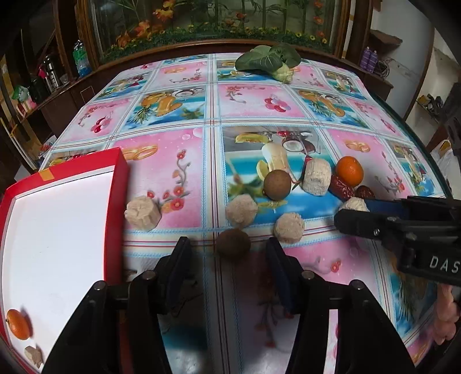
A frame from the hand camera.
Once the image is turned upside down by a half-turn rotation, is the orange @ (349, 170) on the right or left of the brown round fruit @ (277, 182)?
Left
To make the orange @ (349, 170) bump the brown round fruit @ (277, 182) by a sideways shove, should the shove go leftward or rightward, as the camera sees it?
Leftward
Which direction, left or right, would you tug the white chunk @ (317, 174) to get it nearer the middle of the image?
Left
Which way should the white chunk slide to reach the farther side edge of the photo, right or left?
Left
